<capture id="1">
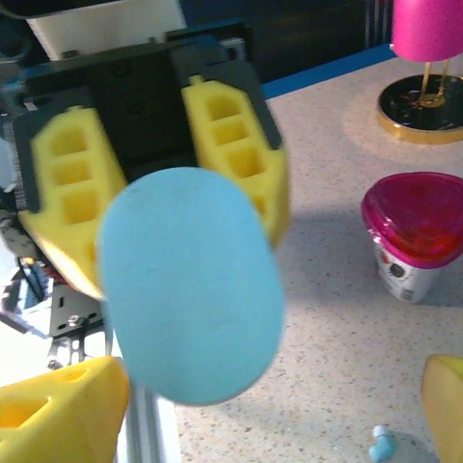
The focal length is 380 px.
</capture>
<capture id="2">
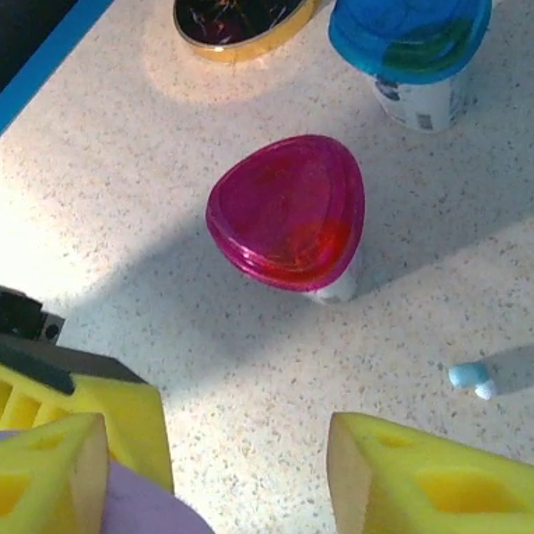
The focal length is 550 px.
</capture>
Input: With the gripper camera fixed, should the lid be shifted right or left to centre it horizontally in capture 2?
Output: Right
